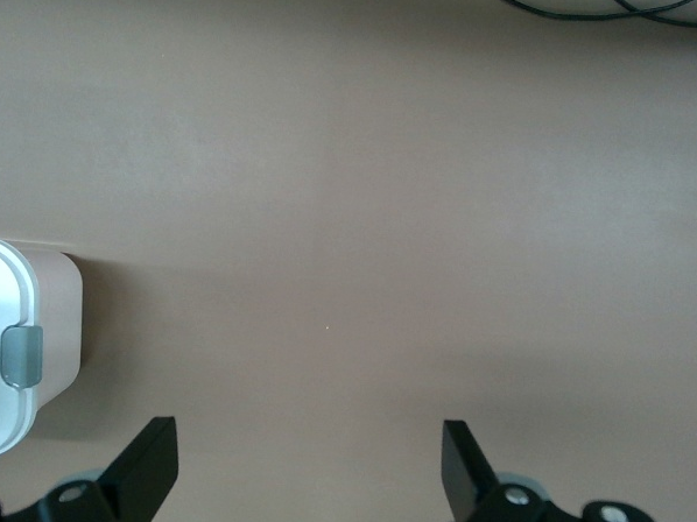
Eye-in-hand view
How far apart sideways are the gripper tips and the box @ <16, 336>, and in what direction (inches)? Use signs: + is right. -12.6
How far must you still advance to be level with the box @ <16, 336> (inches)? 11.5
